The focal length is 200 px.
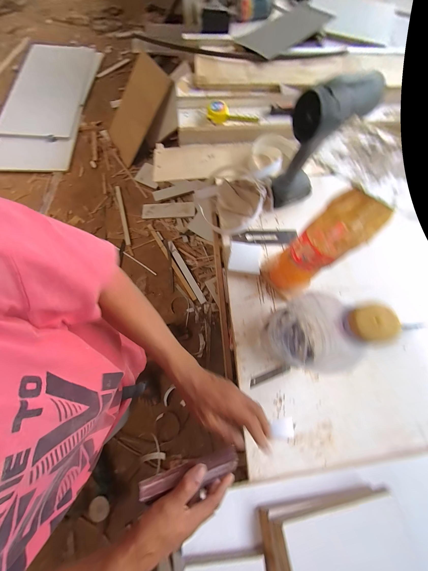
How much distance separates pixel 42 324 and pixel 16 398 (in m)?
0.07

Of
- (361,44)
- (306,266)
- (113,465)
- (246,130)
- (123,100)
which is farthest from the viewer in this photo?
(123,100)

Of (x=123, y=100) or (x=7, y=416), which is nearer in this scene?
(x=7, y=416)

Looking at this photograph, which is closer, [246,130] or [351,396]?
[351,396]

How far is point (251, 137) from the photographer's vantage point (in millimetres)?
637

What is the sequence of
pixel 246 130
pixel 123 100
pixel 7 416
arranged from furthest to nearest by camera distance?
pixel 123 100
pixel 246 130
pixel 7 416

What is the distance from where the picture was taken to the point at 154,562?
23.5cm

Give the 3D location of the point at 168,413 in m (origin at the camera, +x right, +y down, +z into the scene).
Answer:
(-0.246, 0.685, 1.078)

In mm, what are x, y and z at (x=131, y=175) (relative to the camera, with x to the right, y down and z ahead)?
(-658, -877, 1601)

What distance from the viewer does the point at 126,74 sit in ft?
6.30

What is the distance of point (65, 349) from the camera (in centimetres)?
20.4

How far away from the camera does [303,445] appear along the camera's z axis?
39.9 centimetres

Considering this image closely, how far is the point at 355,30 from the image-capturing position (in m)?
0.81

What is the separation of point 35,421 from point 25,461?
0.087 feet

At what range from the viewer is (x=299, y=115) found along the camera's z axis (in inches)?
15.03

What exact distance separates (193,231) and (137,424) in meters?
1.22

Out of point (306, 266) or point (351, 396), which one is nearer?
point (306, 266)

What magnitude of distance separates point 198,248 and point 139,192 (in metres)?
0.65

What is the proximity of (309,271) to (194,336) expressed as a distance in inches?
37.08

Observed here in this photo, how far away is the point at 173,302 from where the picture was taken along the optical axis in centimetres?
128.6

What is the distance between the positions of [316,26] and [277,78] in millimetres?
333

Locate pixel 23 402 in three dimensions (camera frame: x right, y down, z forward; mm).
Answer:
(-142, 86, 149)

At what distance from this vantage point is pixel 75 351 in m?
0.22
